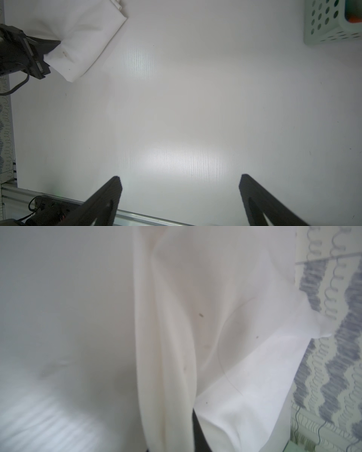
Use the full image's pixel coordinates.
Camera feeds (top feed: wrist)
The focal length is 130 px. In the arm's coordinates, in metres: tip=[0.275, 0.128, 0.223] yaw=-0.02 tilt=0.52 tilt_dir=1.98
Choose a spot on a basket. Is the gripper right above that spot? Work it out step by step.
Basket: pixel (322, 24)
Spot straight below the gripper: (201, 135)
Offset right in the picture: about 0.195 m
Offset up in the picture: about 0.184 m
Picture right, in the arm's axes = (cos(yaw), sin(yaw)) = (cos(-0.02), sin(-0.02)) = (1.000, -0.020)
Picture up, in the arm's axes = (-sin(yaw), cos(yaw)) = (0.020, 1.000)
Move = offset right * picture right + offset up * picture up = 0.195 * (1.000, -0.020) + 0.184 * (0.020, 1.000) = (0.199, 0.180) m
Target = tip + move = (0.275, 0.128) + (0.199, 0.180) = (0.474, 0.308) m
Distance to move = sqrt(0.199^2 + 0.180^2) = 0.268 m
Lined up (within 0.02 m)? 0.268 >= 0.02, so no
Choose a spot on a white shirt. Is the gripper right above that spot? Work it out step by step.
White shirt: pixel (84, 35)
Spot straight below the gripper: (201, 135)
Offset right in the picture: about -0.323 m
Offset up in the picture: about 0.250 m
Picture right, in the arm's axes = (cos(yaw), sin(yaw)) = (cos(-0.02), sin(-0.02)) = (1.000, -0.020)
Picture up, in the arm's axes = (-sin(yaw), cos(yaw)) = (0.020, 1.000)
Move = offset right * picture right + offset up * picture up = -0.323 * (1.000, -0.020) + 0.250 * (0.020, 1.000) = (-0.318, 0.256) m
Target = tip + move = (0.275, 0.128) + (-0.318, 0.256) = (-0.043, 0.384) m
Distance to move = sqrt((-0.318)^2 + 0.256^2) = 0.408 m
Lined up (within 0.02 m)? 0.408 >= 0.02, so no
